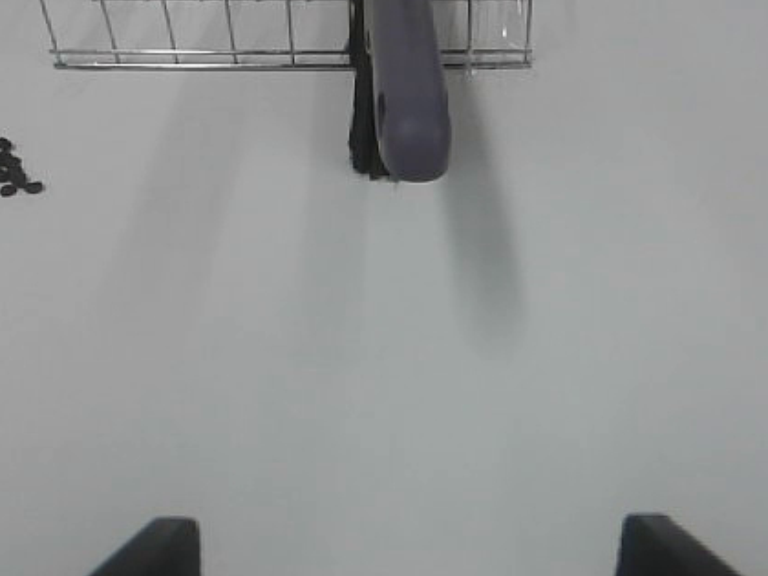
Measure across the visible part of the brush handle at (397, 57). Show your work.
Physical size ≈ 2.7 cm
Edge pixels: (372, 61), (439, 53)
Size in the image = sqrt((439 - 372)^2 + (61 - 53)^2) = 67 px
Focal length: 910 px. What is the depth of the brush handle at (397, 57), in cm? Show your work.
Distance from the camera = focal length * physical size / size in the image = 910 * 2.7 / 67 = 36.7 cm
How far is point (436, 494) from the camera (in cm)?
38.9
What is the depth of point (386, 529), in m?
0.378
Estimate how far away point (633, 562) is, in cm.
11.1
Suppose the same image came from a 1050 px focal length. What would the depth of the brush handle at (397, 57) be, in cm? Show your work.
Distance from the camera = focal length * physical size / size in the image = 1050 * 2.7 / 67 = 42.3 cm
